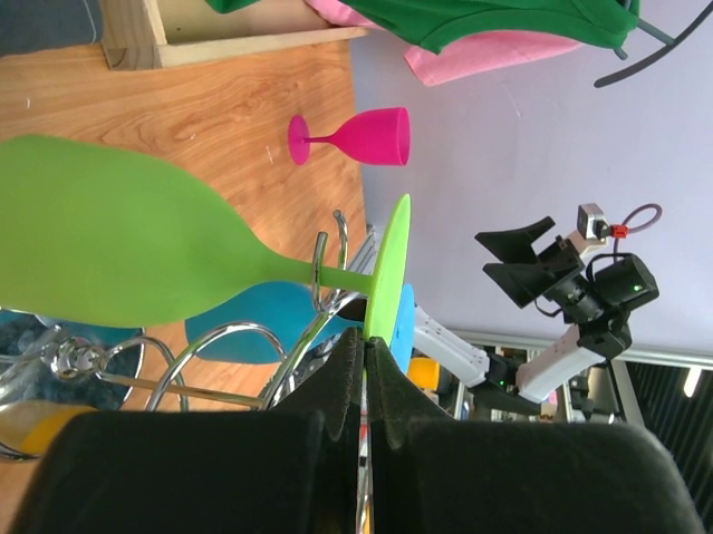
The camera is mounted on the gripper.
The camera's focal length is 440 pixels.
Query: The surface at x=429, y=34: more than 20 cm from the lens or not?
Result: yep
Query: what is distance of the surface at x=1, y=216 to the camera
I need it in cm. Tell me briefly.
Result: 17.1 cm.
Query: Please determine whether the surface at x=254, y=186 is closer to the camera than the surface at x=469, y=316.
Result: yep
